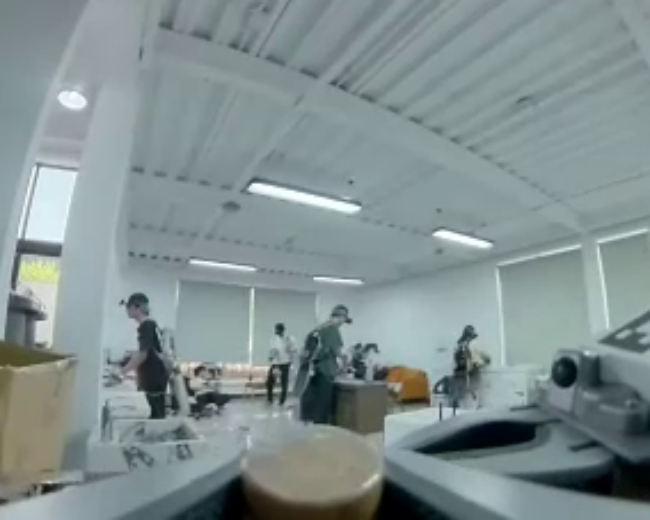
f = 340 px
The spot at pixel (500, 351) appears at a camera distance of 4.6 m.
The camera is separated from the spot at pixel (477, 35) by 1.8 m.
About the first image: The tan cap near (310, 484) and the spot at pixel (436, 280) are 5.4 m apart.
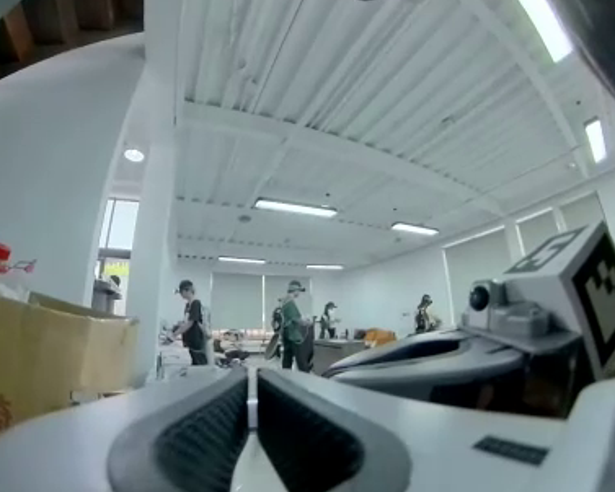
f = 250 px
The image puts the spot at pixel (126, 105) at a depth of 1.0 m.
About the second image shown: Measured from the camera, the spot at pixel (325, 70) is 1.7 m away.
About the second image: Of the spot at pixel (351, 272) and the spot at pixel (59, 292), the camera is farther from the spot at pixel (351, 272).
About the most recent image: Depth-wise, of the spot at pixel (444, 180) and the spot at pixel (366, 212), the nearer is the spot at pixel (444, 180).
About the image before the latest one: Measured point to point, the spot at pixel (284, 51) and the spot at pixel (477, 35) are 1.2 m apart.
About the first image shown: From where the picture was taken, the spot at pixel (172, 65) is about 1.7 m away.
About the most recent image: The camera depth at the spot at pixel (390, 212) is 4.2 m.
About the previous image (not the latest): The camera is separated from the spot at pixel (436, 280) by 5.2 m.
